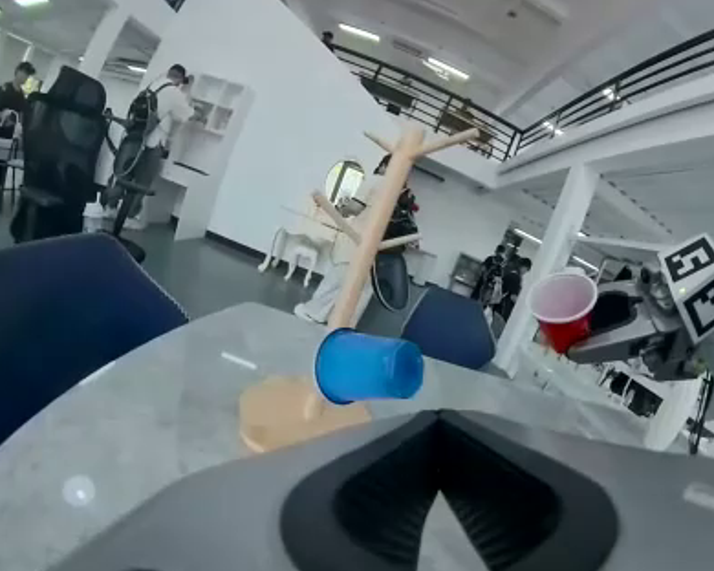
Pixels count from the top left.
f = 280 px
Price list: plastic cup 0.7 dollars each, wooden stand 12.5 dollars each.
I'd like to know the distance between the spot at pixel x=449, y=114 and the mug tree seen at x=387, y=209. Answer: Best guess: 5.31 metres.
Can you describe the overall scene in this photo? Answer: A tilted view shows a round, glossy table in a large white indoor space with an upper level behind railings. A wooden stand with pegs and some plastic cups are in the foreground, along with robot grippers. Chairs and several people can be seen in the background.
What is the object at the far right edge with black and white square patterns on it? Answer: It is a white panel with a printed black and white marker pattern, next to a robotic gripper.
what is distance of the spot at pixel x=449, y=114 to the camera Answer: Its depth is about 4.31 metres.
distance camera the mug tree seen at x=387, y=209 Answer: The mug tree seen at x=387, y=209 sits about 0.25 metres away.
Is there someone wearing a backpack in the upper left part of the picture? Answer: Yes, there is.
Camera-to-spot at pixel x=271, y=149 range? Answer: It's about 3.25 metres away.
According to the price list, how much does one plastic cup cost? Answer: 0.7 dollars
